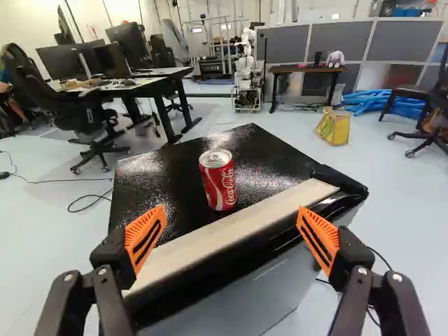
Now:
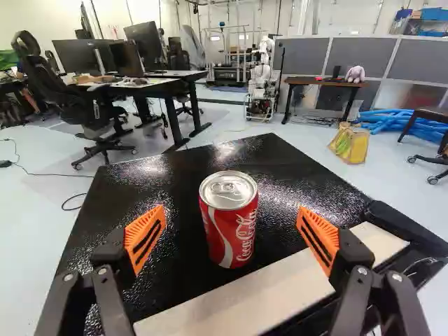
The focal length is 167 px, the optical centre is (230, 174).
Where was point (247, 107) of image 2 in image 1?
[235, 99]
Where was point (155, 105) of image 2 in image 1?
[144, 104]
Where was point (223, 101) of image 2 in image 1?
[211, 95]
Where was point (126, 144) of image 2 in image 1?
[120, 145]
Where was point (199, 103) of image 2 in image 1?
[188, 98]
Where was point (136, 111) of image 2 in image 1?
[125, 112]
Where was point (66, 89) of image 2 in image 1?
[58, 97]
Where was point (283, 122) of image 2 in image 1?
[271, 111]
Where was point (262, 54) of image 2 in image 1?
[244, 46]
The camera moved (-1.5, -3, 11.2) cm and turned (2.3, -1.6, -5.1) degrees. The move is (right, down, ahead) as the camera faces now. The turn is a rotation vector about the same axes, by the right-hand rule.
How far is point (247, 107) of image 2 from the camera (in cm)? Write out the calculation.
Match in image 1: (235, 99)
Lens distortion: small
Without the rotation = (235, 99) rotated by (-2.3, 1.6, 5.1) degrees = (246, 108)
Disparity in x = 246 − 247 = -1 px, too small to triangulate
Depth ≈ 288.0 cm
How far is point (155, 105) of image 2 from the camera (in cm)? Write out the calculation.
Match in image 1: (144, 104)
Lens distortion: small
Without the rotation = (144, 104) rotated by (-2.3, 1.6, 5.1) degrees = (157, 106)
Disparity in x = 157 − 155 = 2 px, too small to triangulate
Depth ≈ 376.9 cm
